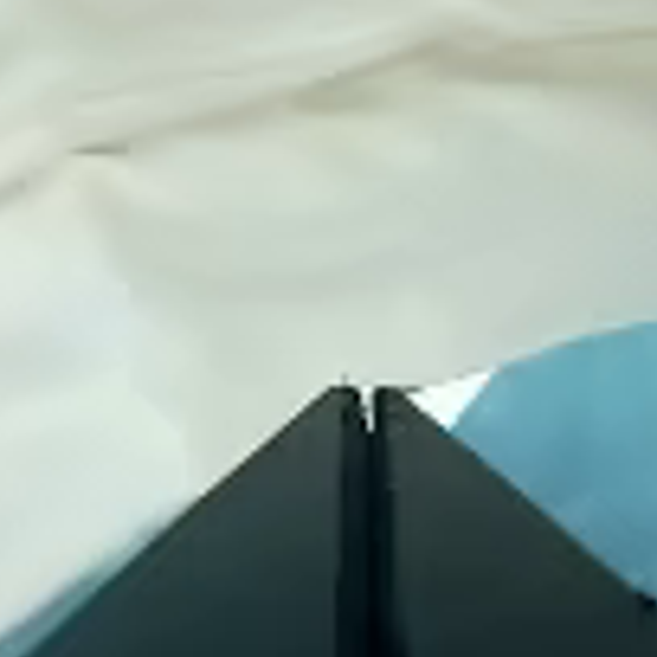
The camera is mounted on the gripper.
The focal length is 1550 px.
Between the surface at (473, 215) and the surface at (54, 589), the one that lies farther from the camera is the surface at (473, 215).
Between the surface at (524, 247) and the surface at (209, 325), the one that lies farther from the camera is the surface at (524, 247).
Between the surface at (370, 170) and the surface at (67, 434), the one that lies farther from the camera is the surface at (370, 170).
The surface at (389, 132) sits forty-one centimetres from the camera.
